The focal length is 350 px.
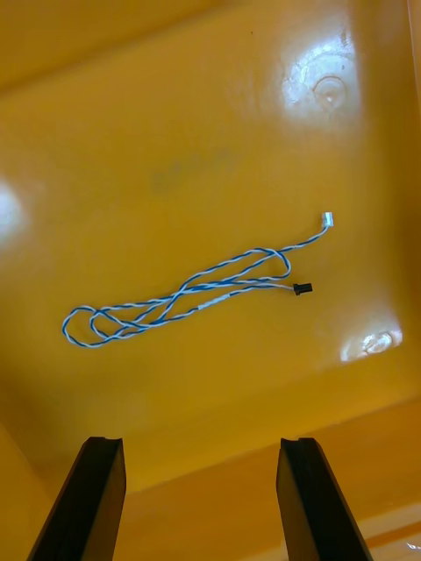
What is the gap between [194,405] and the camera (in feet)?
0.774

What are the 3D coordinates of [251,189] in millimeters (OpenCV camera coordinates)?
(27, -51, 194)

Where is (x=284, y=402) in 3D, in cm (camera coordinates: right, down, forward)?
(5.7, 8.6, 24.2)

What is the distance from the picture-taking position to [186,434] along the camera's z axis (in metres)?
0.243

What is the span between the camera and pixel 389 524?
0.194 meters

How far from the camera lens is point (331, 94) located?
0.596 feet

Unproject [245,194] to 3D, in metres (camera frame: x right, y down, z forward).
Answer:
(0.024, -0.048, 0.194)

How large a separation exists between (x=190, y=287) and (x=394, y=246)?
128mm

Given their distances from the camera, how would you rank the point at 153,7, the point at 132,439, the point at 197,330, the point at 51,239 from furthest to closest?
the point at 132,439
the point at 197,330
the point at 51,239
the point at 153,7

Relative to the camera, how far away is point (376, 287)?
0.220m

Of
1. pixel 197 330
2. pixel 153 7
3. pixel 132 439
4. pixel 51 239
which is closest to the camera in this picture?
pixel 153 7

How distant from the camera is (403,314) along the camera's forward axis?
0.748 ft

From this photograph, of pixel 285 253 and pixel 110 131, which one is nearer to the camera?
pixel 110 131

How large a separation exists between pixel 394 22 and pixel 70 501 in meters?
0.241

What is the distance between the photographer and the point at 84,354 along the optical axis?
21.7 centimetres

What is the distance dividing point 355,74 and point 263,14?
0.056 meters

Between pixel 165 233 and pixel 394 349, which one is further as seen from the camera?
pixel 394 349

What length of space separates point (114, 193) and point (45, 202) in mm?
38

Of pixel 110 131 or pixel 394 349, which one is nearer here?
pixel 110 131

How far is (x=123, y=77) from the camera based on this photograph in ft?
0.560

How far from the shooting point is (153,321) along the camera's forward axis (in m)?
0.213

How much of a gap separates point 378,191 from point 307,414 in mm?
157

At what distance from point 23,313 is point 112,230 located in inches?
2.92
